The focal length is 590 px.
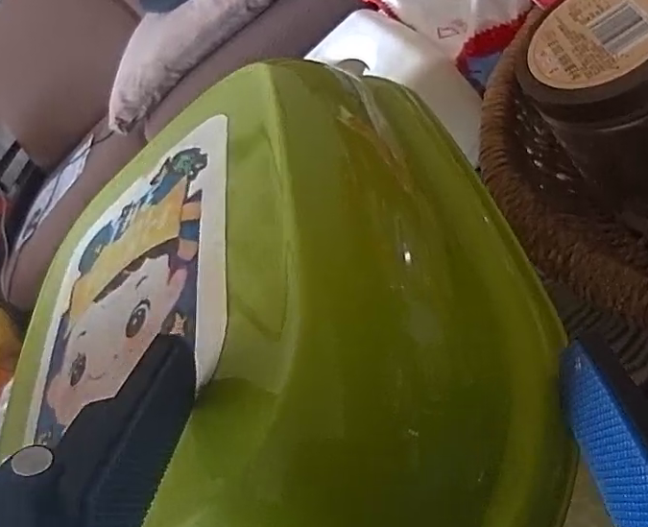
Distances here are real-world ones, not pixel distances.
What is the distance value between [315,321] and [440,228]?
0.050m

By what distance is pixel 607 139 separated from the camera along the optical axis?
22.8 centimetres

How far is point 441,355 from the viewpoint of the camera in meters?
0.122

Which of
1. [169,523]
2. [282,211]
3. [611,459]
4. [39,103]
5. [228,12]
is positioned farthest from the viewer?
[39,103]

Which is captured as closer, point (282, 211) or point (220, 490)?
point (220, 490)

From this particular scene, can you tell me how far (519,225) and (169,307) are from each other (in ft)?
0.529

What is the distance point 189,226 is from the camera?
0.180 meters

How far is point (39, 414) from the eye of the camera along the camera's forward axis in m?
0.180

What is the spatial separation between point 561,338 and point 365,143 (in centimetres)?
8.0

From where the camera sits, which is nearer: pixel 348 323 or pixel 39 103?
pixel 348 323

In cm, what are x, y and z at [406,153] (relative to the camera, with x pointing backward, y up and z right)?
(-17.8, 3.4, 2.5)

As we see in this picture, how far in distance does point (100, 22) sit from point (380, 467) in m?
1.765

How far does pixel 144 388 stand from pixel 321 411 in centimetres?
3.3

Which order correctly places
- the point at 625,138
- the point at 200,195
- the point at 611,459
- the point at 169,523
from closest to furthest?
the point at 611,459, the point at 169,523, the point at 200,195, the point at 625,138

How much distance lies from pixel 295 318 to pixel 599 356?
6.1 cm

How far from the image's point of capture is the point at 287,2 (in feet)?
3.421

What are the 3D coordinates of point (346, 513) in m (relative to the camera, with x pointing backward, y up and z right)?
(-0.104, -0.047, 0.003)

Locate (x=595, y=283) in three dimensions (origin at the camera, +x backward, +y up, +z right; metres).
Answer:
(-0.208, -0.010, 0.102)

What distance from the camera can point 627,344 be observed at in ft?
0.838

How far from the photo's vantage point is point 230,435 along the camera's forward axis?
4.41 inches

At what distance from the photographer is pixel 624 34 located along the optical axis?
0.717ft

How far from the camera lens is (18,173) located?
1764mm

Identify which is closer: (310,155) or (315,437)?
(315,437)
